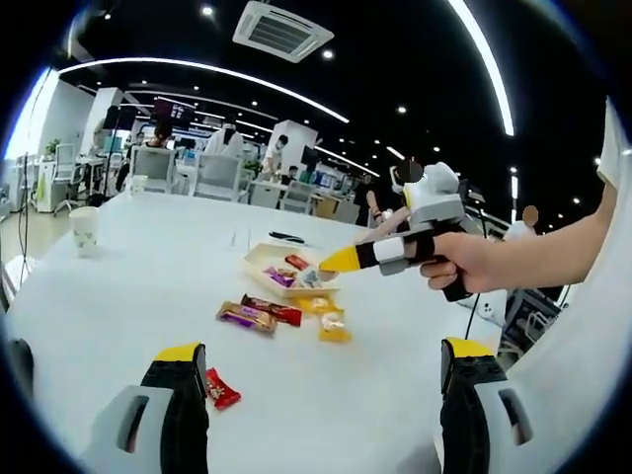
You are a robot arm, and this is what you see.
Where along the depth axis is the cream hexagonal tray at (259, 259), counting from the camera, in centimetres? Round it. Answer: Depth: 46cm.
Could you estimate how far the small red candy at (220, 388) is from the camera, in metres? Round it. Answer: Looks like 0.15m.
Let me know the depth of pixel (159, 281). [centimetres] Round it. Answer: That's 27cm.
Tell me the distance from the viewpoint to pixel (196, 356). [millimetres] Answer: The camera is 78mm from pixel (196, 356).
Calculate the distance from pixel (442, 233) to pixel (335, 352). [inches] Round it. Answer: Somewhere around 8in.
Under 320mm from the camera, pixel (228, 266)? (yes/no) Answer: no
